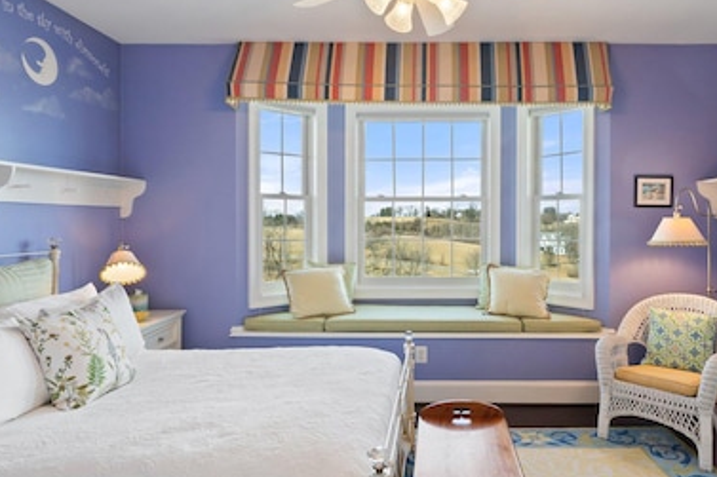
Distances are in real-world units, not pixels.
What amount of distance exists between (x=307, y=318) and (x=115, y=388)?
1.86 meters

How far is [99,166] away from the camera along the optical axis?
164 inches

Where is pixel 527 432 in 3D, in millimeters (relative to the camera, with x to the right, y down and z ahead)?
(1084, 1231, 3533)

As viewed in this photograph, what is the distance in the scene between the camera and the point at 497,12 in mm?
3428

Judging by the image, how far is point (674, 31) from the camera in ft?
11.8

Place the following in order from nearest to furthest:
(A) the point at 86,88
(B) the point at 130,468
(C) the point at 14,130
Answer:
(B) the point at 130,468 → (C) the point at 14,130 → (A) the point at 86,88

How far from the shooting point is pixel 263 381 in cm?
257

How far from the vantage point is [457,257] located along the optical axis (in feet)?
15.3

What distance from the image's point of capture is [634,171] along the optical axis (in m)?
3.95

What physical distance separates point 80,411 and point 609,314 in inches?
132

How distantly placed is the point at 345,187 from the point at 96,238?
1.80 metres

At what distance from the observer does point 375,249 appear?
15.6 feet

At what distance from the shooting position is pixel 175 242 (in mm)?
4402

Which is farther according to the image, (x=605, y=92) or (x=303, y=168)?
(x=303, y=168)

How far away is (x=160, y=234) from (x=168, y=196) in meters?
0.29

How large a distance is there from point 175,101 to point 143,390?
251cm

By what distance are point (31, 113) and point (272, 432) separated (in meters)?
2.61

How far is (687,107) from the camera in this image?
3.89 meters

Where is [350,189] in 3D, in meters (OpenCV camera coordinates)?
(-0.04, -0.40, 4.65)

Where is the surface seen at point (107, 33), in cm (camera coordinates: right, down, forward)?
(-171, -143, 417)

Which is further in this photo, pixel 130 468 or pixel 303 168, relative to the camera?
pixel 303 168

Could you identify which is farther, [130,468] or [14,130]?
[14,130]

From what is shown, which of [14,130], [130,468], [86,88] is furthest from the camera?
[86,88]
